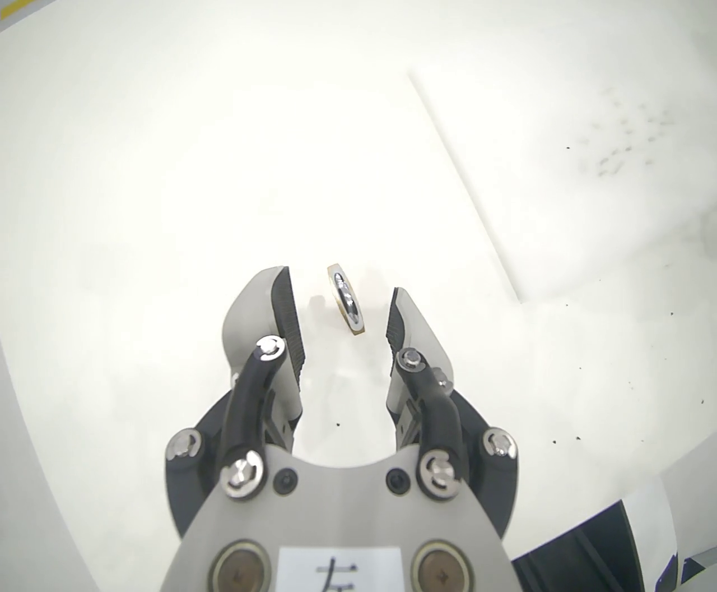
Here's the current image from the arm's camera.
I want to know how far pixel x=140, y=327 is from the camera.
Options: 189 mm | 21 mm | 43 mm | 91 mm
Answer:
189 mm
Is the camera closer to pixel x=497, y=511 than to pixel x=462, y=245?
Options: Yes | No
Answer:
Yes
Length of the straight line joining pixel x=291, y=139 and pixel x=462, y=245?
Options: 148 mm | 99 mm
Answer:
148 mm
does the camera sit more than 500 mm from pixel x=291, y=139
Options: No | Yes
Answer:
No
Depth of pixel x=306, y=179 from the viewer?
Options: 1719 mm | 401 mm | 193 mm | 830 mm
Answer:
193 mm
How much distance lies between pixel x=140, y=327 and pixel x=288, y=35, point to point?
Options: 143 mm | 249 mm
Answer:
249 mm
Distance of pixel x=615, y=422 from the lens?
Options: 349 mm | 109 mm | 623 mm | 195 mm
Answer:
195 mm
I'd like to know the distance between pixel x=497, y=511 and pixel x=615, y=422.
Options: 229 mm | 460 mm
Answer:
229 mm
